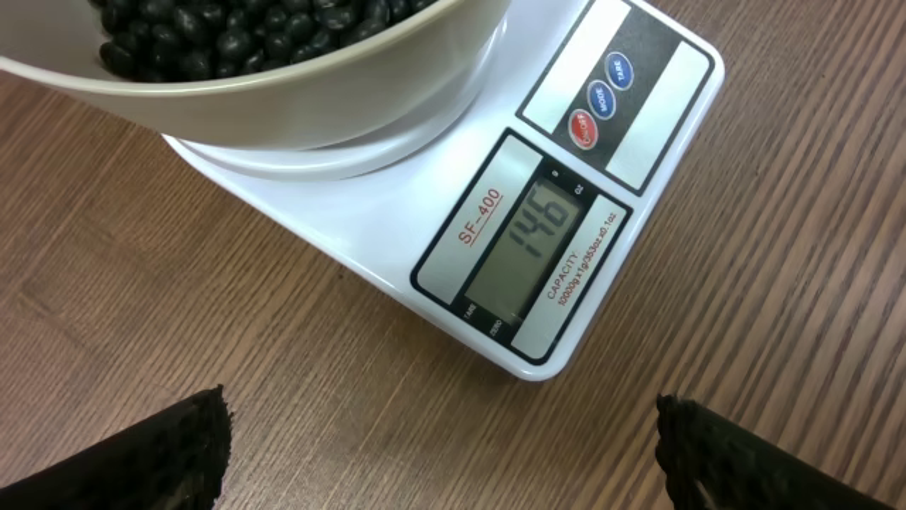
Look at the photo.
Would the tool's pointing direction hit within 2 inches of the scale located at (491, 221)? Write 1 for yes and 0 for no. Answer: 1
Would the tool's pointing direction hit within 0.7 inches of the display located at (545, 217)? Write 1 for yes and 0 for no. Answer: 0
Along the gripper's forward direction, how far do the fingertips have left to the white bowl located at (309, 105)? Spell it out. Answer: One inch
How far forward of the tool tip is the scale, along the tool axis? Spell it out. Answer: Three inches
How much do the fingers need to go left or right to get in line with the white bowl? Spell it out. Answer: Left one inch
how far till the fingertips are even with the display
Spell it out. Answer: Three inches
